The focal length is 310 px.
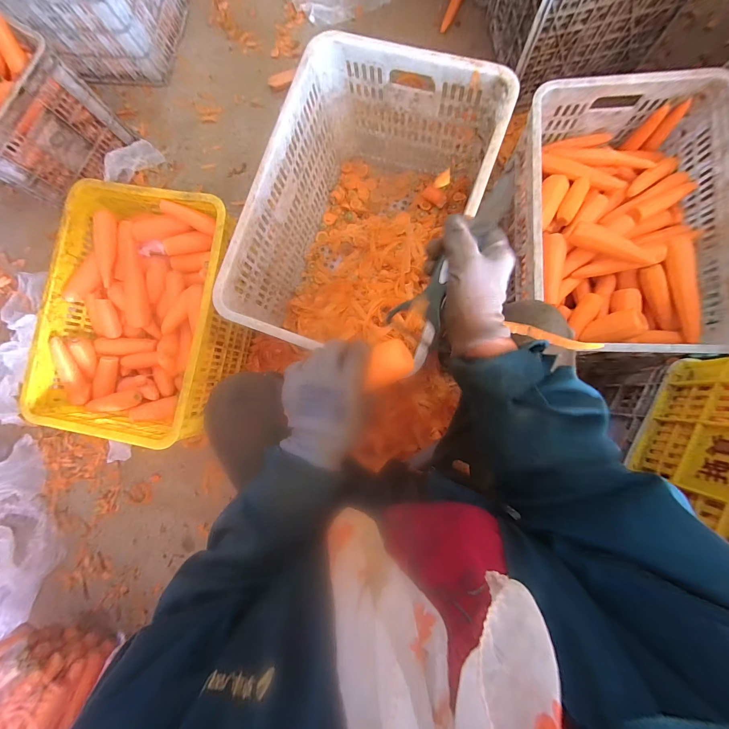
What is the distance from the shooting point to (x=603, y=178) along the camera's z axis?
2.310 feet

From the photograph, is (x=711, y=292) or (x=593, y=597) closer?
(x=593, y=597)

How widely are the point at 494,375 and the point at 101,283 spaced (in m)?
0.91

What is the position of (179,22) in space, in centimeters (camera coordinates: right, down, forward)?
(-67.4, -124.8, 113.3)

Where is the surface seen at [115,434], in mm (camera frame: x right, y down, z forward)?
(-509, 143, 635)

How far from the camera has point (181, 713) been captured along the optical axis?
170 mm

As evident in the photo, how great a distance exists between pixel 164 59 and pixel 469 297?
1514mm

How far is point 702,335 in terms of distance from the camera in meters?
0.63

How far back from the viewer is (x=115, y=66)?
110.0 centimetres

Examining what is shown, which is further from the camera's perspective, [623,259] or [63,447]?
[63,447]

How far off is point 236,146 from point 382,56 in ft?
1.99

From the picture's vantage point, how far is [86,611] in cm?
96.4

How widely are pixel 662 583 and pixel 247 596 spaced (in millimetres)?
286

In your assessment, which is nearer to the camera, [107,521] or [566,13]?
[566,13]

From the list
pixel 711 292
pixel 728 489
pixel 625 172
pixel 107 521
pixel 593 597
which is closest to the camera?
pixel 593 597

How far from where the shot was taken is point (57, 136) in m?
0.90

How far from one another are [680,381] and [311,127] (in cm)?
91.2

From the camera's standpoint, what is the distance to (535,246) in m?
0.59

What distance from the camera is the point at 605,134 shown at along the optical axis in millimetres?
734

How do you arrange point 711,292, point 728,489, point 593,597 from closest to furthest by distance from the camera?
point 593,597, point 728,489, point 711,292

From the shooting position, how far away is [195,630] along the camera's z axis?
219 millimetres

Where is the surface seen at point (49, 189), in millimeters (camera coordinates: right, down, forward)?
(-953, -528, 938)

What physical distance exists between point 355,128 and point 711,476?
1041mm
